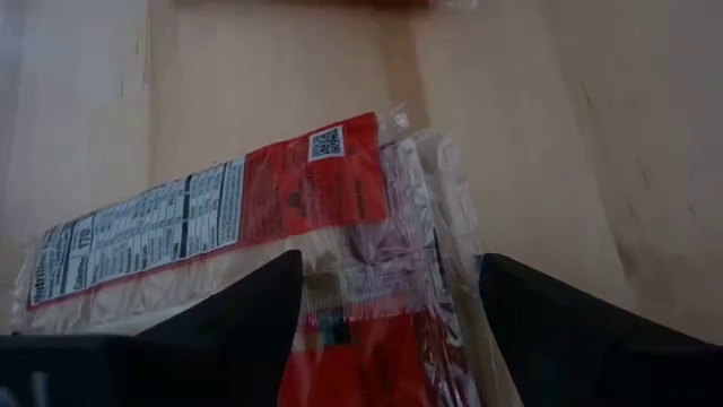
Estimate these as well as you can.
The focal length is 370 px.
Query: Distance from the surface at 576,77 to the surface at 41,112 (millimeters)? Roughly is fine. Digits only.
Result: 276
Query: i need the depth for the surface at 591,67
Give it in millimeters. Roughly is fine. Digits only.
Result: 118
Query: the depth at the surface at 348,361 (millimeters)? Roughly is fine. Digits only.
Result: 104
